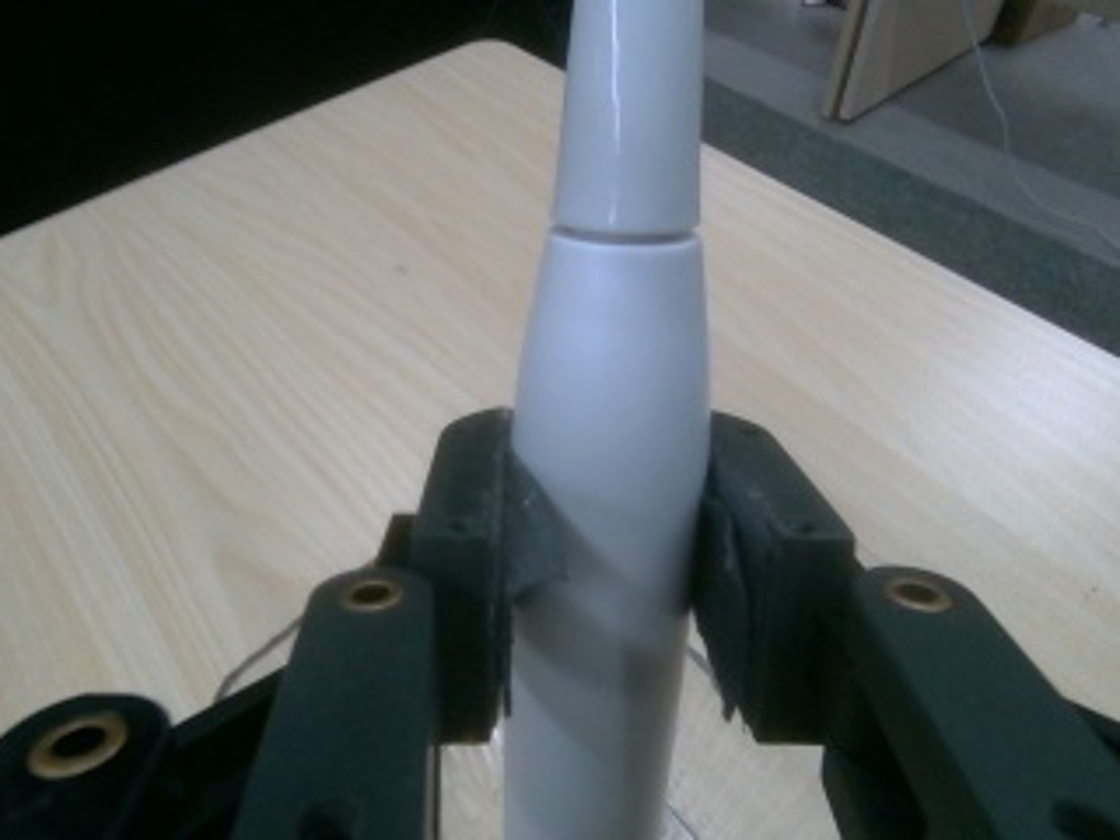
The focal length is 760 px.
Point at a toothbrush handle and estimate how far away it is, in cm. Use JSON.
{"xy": [610, 435], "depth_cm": 8.4}
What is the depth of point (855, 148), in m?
1.530
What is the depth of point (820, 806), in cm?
23.1
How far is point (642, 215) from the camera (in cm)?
8.0
